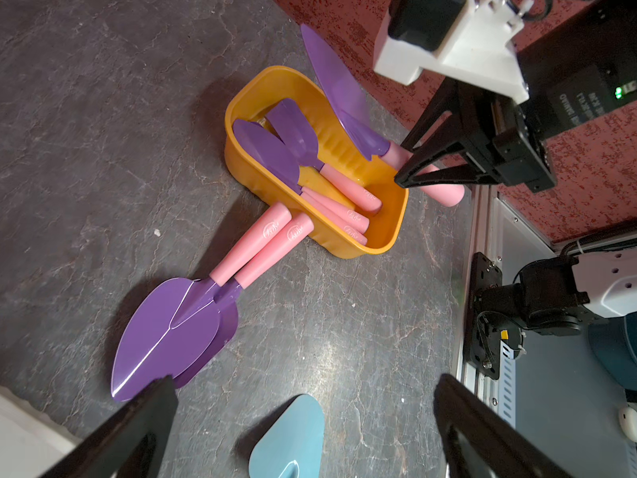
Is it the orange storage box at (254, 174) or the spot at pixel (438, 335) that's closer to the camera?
the orange storage box at (254, 174)

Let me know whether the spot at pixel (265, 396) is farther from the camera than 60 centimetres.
nope

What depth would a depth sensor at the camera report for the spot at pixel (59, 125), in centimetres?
~25.1 centimetres

